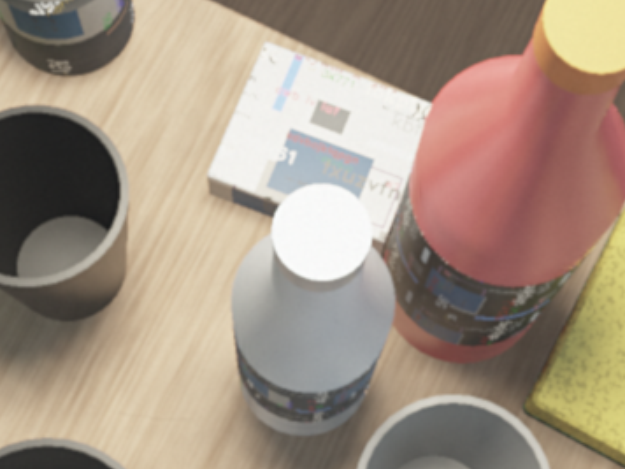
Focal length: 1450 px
Say the depth of the cup seen at column 37, row 209. -> 0.663 m
What distance separates the spot at pixel column 580, row 11 from the camera? -> 0.391 m
how much further back is the spot at pixel column 104, row 78 compared to the bottle seen at column 311, row 313 -> 0.219 m
Looking at this photo, what's the depth of the spot at pixel column 423, row 276? -> 0.566 m
Looking at this photo, what's the depth of the spot at pixel column 590, row 360? -> 0.641 m
Based on this photo, what's the distance between the spot at pixel column 397, row 331 and the cup seen at column 37, row 209? -> 0.171 m
camera to the spot at pixel column 397, row 331 distance pls -> 0.672 m
